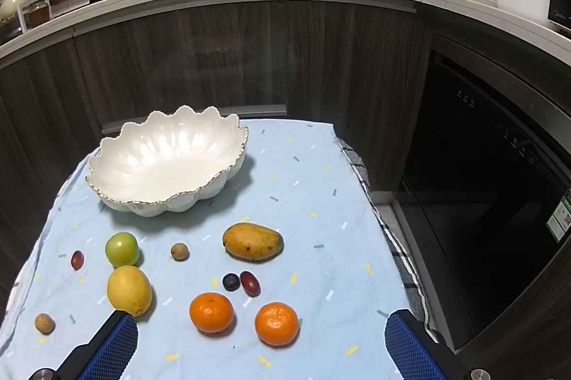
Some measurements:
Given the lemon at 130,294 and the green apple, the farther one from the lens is the green apple.
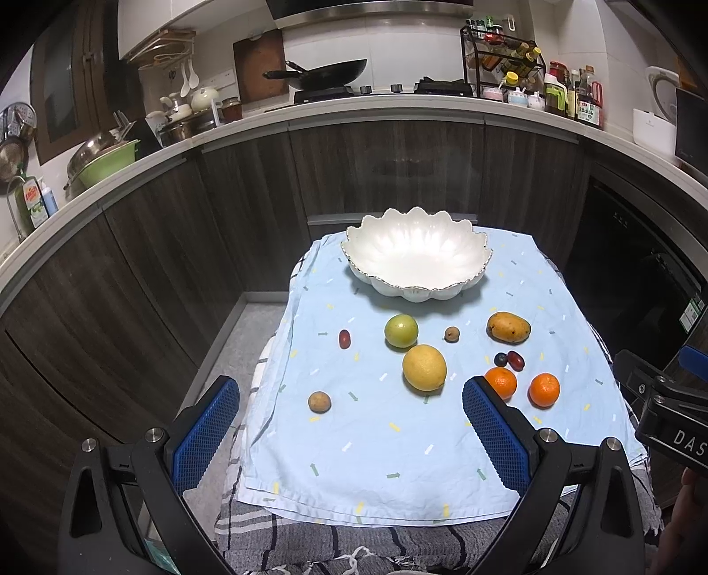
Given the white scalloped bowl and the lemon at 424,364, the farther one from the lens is the white scalloped bowl.
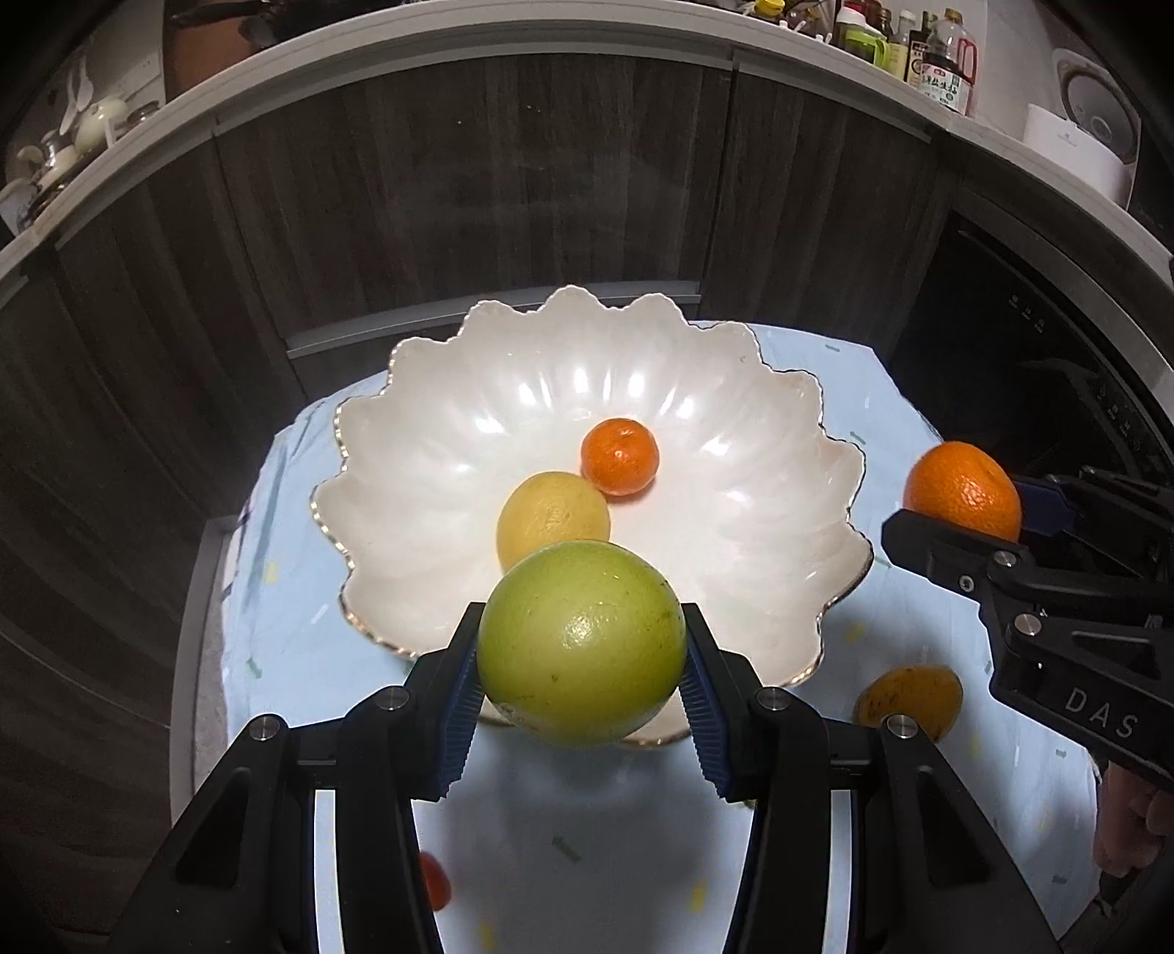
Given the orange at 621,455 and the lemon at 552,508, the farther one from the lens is the orange.
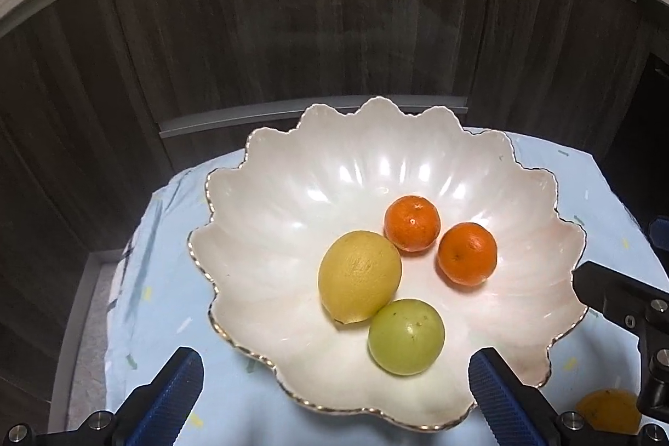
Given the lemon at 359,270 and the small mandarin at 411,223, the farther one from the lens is the small mandarin.
